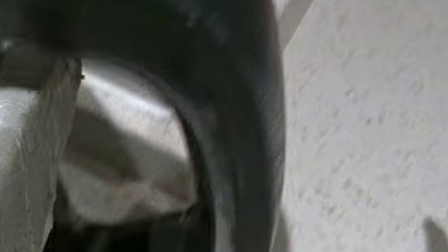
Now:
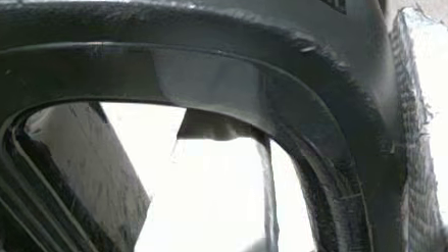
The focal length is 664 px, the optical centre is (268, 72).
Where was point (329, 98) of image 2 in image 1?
moved
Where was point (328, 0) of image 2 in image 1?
on the gripper
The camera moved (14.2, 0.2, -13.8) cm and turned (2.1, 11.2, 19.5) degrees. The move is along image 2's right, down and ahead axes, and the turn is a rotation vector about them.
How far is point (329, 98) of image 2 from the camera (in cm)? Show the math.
Same point in image 1: it moved, so can't triangulate
Estimated depth ≈ 8.9 cm
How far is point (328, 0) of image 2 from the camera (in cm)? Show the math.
Same point in image 1: it moves with the camera, so can't triangulate
Estimated depth ≈ 8.9 cm
